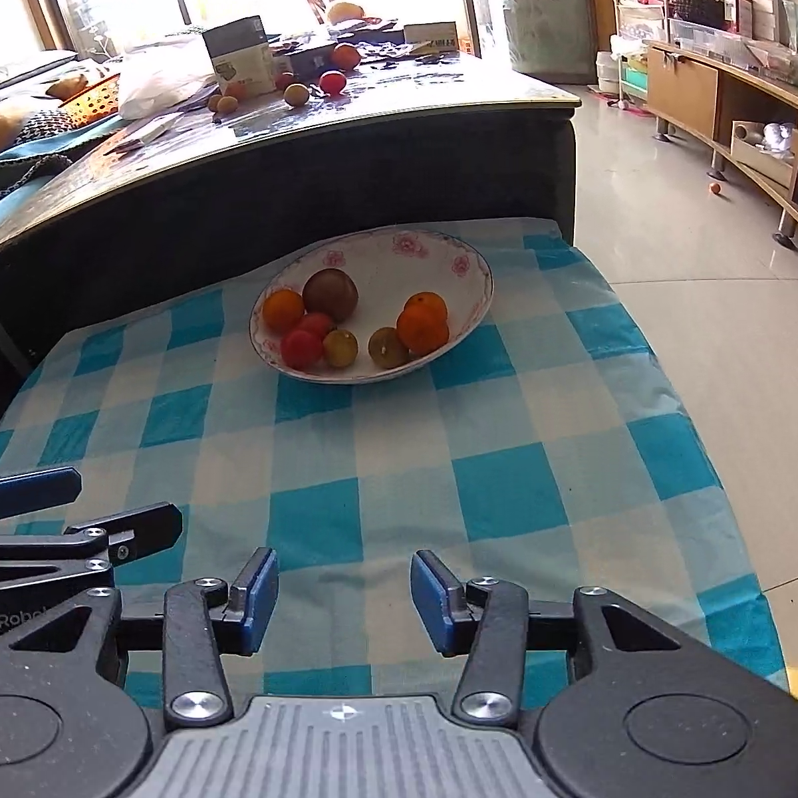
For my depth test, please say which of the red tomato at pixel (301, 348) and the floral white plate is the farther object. The floral white plate
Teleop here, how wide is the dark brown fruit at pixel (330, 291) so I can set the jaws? About 41 mm
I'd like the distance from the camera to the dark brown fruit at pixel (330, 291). About 352 mm
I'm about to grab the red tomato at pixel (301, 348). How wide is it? About 28 mm
